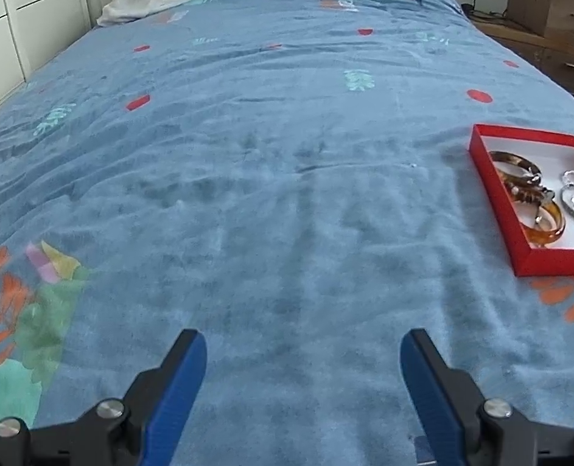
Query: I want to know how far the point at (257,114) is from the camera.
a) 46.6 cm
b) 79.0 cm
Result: a
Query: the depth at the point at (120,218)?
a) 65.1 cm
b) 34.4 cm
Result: b
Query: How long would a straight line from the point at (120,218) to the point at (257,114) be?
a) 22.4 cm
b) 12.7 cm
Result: a
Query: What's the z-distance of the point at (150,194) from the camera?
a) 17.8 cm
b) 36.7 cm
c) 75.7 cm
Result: b
